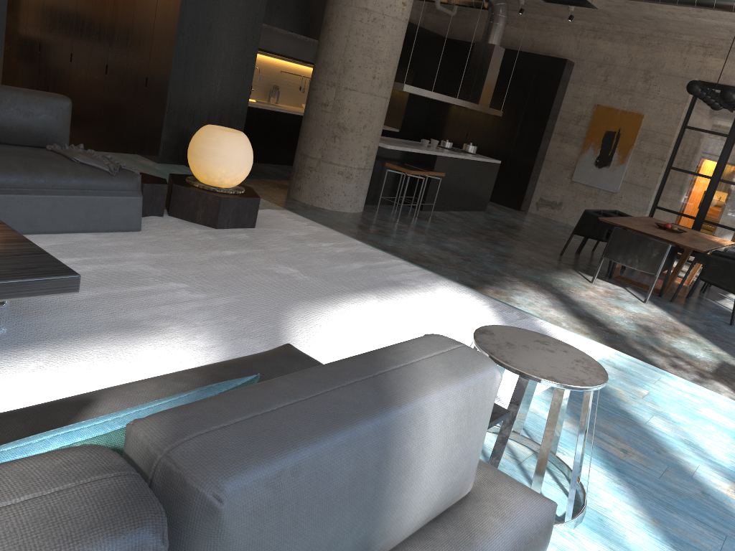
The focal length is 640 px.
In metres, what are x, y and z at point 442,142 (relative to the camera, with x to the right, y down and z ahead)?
(1.30, -2.31, 11.05)

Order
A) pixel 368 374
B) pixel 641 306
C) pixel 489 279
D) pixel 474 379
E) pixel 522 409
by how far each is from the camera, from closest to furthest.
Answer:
pixel 368 374
pixel 474 379
pixel 522 409
pixel 489 279
pixel 641 306

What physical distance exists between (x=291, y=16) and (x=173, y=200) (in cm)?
681

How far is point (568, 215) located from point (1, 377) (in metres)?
12.0

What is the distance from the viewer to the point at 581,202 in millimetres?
12558

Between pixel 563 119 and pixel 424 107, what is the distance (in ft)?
9.78

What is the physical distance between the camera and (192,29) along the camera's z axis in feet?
19.7

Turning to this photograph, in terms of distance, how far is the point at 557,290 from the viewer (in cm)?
713

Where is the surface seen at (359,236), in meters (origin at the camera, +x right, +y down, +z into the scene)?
(-0.10, -0.45, 7.33)

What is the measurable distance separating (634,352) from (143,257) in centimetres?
420

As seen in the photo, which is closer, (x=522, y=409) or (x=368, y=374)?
(x=368, y=374)

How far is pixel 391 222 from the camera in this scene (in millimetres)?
8620

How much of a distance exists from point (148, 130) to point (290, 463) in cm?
601

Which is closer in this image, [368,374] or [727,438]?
[368,374]

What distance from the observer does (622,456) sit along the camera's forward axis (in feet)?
8.54

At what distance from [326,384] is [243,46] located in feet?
20.1

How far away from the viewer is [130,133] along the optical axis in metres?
6.45

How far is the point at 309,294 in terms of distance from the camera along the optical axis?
357 centimetres

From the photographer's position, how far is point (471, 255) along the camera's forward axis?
778 cm

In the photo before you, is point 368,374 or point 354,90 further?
point 354,90

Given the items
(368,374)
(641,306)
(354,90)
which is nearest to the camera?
(368,374)

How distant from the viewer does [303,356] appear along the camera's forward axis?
1.87 metres

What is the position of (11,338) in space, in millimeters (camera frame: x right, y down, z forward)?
(-1294, 231, 2311)
